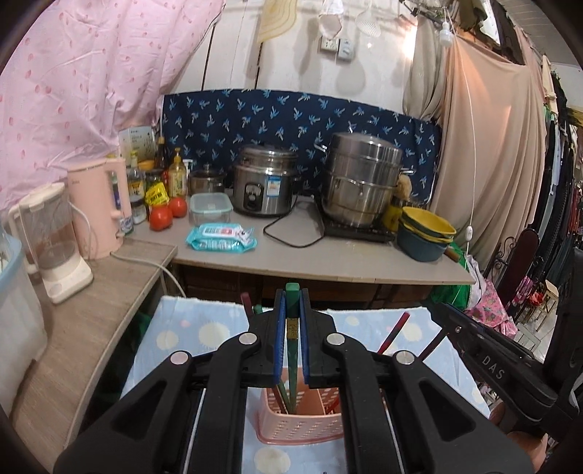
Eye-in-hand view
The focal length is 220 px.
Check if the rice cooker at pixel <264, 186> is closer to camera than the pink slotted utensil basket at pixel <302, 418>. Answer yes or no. No.
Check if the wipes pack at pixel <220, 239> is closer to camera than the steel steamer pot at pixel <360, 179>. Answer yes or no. Yes.
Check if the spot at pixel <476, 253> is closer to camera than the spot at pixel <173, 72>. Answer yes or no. No.
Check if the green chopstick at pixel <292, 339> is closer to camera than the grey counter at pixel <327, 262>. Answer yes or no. Yes.
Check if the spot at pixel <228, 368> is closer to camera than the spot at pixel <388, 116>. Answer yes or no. Yes.
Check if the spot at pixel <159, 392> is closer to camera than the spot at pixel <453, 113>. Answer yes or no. Yes.
